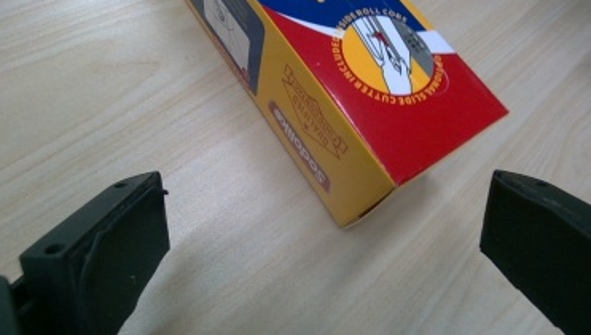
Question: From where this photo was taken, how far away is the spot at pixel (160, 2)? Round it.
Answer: approx. 16 centimeters

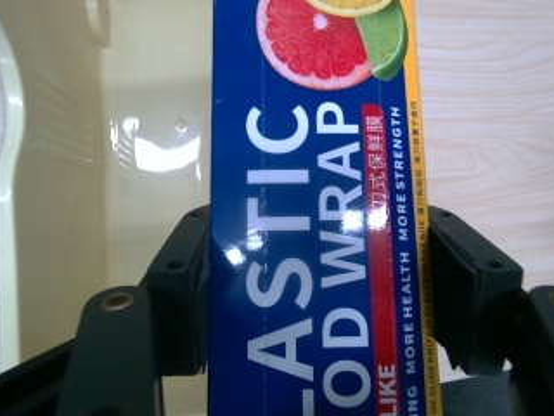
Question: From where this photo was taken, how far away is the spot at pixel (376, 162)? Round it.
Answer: approx. 9 centimeters

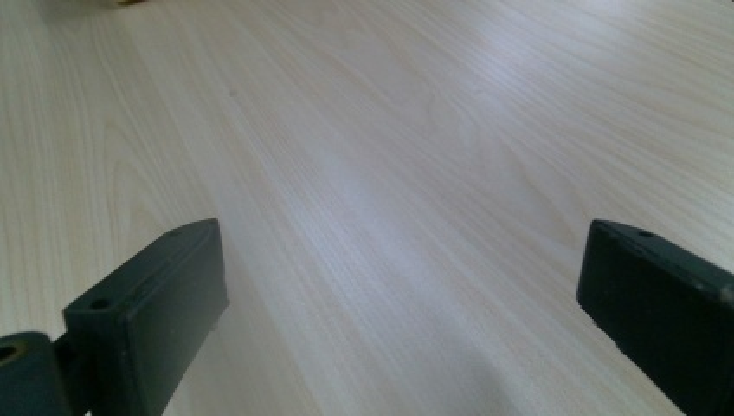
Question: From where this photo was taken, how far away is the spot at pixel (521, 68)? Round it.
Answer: approx. 25 centimeters

